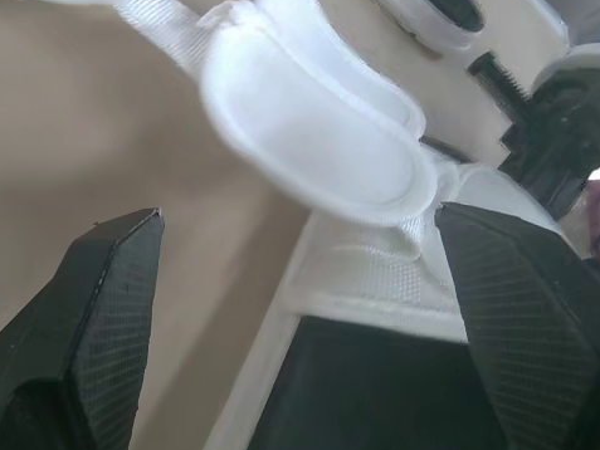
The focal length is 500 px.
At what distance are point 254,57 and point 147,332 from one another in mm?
79

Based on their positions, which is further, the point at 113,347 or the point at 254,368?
the point at 254,368

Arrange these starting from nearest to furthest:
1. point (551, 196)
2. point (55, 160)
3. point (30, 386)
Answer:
point (30, 386), point (55, 160), point (551, 196)

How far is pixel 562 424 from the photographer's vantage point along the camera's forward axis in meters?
0.067

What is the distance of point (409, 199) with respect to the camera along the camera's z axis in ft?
0.425

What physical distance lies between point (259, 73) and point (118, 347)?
85 millimetres

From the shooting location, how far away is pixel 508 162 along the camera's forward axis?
271mm

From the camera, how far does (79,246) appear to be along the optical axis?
0.241ft

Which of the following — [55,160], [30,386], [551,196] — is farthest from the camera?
[551,196]

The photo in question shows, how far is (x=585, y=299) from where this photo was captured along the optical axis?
67 mm

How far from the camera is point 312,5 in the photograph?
16.6 centimetres

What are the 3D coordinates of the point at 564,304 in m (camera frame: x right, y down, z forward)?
(0.033, 0.010, 0.066)

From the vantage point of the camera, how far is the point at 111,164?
152 mm

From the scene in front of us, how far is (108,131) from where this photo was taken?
0.156 m

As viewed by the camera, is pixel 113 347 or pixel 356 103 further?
pixel 356 103

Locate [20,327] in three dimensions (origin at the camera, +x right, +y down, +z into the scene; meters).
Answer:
(-0.035, 0.013, 0.061)

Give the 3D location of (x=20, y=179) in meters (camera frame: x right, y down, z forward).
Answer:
(-0.077, -0.013, 0.132)

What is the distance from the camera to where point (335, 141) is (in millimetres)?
135

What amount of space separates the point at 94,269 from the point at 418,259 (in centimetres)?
9.5

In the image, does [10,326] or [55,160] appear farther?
[55,160]

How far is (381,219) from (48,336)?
0.265ft

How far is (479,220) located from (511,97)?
207 mm

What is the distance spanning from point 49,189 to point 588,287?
129 millimetres
